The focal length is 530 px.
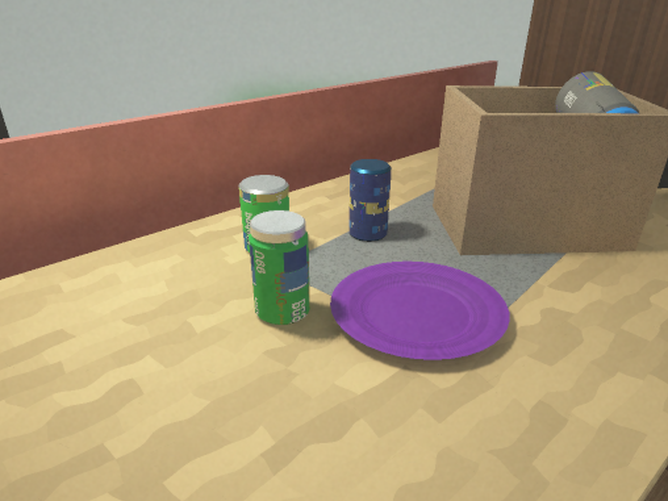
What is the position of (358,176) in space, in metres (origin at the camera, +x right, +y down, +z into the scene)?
(0.039, -0.114, 0.849)

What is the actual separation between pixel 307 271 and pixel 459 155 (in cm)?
34.7

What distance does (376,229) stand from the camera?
0.884m

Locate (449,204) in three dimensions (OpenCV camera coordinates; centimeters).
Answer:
(19.8, -7.8, 91.8)

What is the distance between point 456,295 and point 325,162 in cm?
62.7

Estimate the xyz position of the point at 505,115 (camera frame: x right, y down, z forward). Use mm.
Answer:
(240, -188, 757)

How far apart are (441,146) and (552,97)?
0.207 meters

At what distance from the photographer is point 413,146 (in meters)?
1.475

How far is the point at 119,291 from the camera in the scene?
29.67 inches

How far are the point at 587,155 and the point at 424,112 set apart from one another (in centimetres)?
71.3

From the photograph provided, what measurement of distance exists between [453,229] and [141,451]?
1.952 feet

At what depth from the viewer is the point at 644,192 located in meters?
0.825

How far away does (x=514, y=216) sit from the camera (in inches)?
32.66

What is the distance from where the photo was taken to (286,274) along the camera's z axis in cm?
64.3

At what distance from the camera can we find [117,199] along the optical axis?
96.5 cm

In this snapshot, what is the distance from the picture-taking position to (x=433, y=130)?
1510mm

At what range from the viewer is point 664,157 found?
0.800 meters
